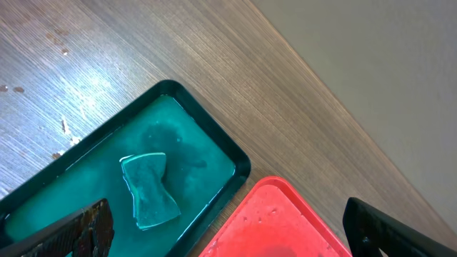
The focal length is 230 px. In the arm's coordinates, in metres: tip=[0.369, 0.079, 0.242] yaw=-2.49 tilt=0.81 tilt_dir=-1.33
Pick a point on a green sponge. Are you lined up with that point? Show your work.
Green sponge: pixel (156, 209)
Spot straight below the gripper: (158, 197)
Offset right in the image ≈ -0.001 m
Offset up in the image ≈ -0.014 m
Image right, in the arm's axes = (cos(yaw), sin(yaw)) = (cos(-2.49), sin(-2.49)) = (-0.795, -0.606)
Image up, in the arm's axes = (-sin(yaw), cos(yaw)) = (0.606, -0.795)
Move = offset right * image right + offset up * image up = -0.001 * (-0.795, -0.606) + (-0.014) * (0.606, -0.795) = (-0.008, 0.012) m
New position = tip + move = (0.369, 0.079) + (-0.008, 0.012) = (0.361, 0.091) m
Length of the move = sqrt((-0.008)^2 + 0.012^2) = 0.014 m
Lined up (within 0.02 m)? 0.014 < 0.02, so yes
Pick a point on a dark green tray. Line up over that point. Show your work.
Dark green tray: pixel (205, 158)
Spot straight below the gripper: (158, 197)
Offset right in the image ≈ 0.069 m
Offset up in the image ≈ 0.059 m
Image right, in the arm's axes = (cos(yaw), sin(yaw)) = (cos(-2.49), sin(-2.49)) = (-0.795, -0.606)
Image up, in the arm's axes = (-sin(yaw), cos(yaw)) = (0.606, -0.795)
Move = offset right * image right + offset up * image up = 0.069 * (-0.795, -0.606) + 0.059 * (0.606, -0.795) = (-0.019, -0.089) m
New position = tip + move = (0.369, 0.079) + (-0.019, -0.089) = (0.350, -0.010) m
Length of the move = sqrt((-0.019)^2 + (-0.089)^2) = 0.091 m
Lined up to begin with (within 0.02 m)? 0.091 >= 0.02, so no
